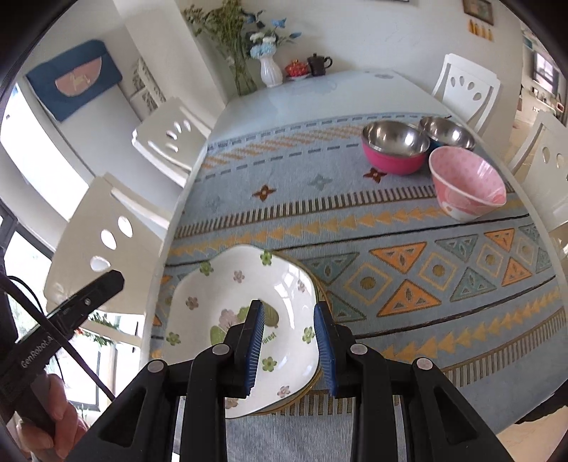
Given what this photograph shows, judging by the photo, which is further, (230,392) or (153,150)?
(153,150)

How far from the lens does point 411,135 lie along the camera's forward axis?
29.7 cm

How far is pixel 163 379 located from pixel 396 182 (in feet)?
1.26

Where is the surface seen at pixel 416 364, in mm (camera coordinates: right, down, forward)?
(49, 42, 64)

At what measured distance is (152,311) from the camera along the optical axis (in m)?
0.31

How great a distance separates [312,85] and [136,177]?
94.8 centimetres

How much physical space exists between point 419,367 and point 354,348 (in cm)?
2.8

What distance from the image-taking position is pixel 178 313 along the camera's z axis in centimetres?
24.5

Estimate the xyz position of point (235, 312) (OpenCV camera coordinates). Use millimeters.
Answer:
(-62, 73, 251)

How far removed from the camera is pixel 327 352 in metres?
0.08

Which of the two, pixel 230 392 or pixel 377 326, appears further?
pixel 377 326

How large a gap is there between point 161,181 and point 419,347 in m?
1.36

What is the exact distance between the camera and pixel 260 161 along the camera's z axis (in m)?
0.44

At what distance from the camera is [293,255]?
30.0cm

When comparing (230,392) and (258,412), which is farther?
(258,412)

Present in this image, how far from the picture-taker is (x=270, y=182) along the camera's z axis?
39.2 centimetres

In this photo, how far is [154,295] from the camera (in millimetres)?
326

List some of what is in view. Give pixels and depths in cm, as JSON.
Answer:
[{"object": "table", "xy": [391, 220], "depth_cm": 28.8}]
